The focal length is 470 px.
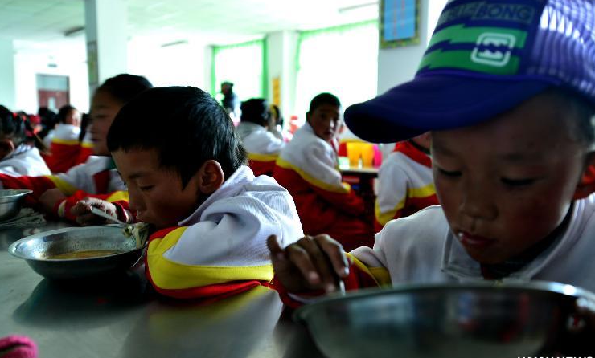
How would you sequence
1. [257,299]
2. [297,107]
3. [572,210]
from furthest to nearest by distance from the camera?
[297,107] → [257,299] → [572,210]

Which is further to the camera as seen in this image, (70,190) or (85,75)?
(85,75)

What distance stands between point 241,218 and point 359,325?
583 millimetres

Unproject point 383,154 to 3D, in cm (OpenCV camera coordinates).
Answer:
(85, -24, 472)

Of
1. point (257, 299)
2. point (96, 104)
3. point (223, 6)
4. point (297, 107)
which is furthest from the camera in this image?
point (297, 107)

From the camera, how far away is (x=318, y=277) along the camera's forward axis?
569 millimetres

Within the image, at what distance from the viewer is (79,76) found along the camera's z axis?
1528cm

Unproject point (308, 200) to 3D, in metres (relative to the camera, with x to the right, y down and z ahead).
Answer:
(0.06, 0.13, 2.89)

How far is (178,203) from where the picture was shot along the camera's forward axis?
1020mm

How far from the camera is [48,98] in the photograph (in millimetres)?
15200

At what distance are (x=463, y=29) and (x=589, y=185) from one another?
0.87 feet

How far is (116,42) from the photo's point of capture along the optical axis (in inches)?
282

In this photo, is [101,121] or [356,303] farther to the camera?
[101,121]

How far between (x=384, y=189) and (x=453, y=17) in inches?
67.1

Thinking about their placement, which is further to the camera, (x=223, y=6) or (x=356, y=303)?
(x=223, y=6)

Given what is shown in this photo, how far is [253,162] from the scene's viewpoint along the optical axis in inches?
152

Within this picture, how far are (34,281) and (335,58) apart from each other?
28.2ft

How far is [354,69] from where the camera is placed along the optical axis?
28.8ft

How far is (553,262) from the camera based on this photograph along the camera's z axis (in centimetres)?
70

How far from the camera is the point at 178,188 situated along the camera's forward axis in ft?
3.32

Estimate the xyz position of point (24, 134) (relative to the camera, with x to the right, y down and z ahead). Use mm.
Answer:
(-1419, -232, 2399)

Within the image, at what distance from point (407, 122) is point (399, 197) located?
5.56 ft

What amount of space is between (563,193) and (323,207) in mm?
2305
